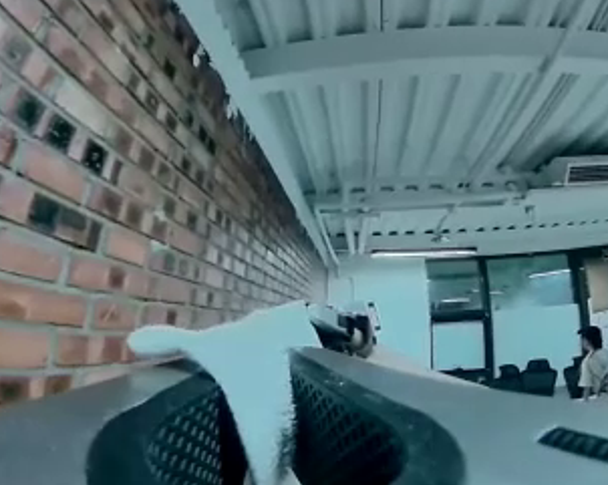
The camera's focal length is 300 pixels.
For this image, determine the depth of the spot at pixel <373, 232>.
[A] 61.9 cm [B] 419.3 cm [C] 221.6 cm [D] 117.1 cm
B
Depth reading at the spot at pixel <27, 57>?
[A] 46.2 cm [B] 84.2 cm [C] 153.4 cm [D] 25.4 cm
D
Estimate the camera's range to the spot at pixel <139, 180>.
[A] 77.0 cm [B] 52.3 cm
B
Distance of the spot at pixel <81, 272> from the lens?
[A] 75.2 cm [B] 20.4 cm [C] 39.2 cm
C
Guess how far the spot at pixel <447, 7> is from the lens.
[A] 314.6 cm [B] 102.7 cm [C] 550.7 cm [D] 179.7 cm
B
